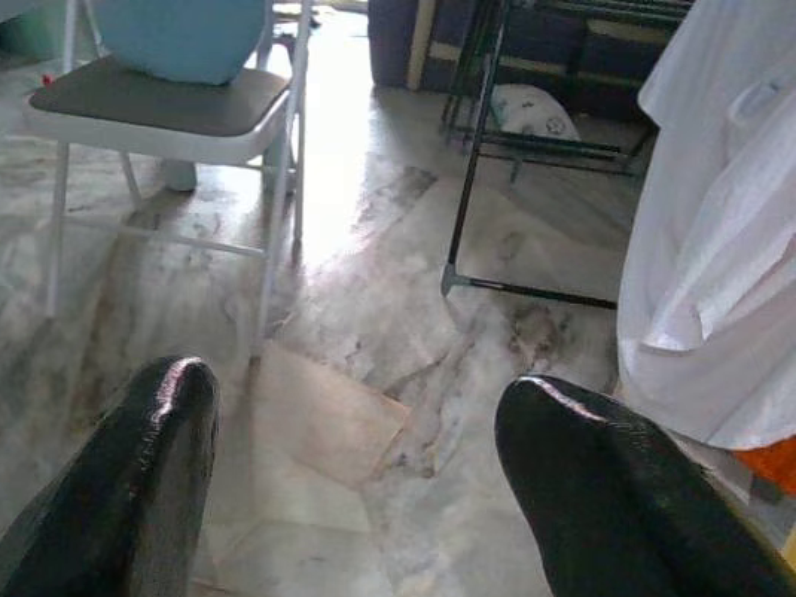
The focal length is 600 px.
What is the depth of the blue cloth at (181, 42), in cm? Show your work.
Real span ≈ 24.3 cm
Edges: (104, 42), (256, 42)
Span in pixels = 256 - 104 = 152 px
Depth = focal length · real span / span in pixels = 600 · 24.3 / 152 = 95.9 cm
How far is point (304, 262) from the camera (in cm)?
129.9
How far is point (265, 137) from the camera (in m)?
0.909
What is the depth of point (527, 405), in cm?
9.3
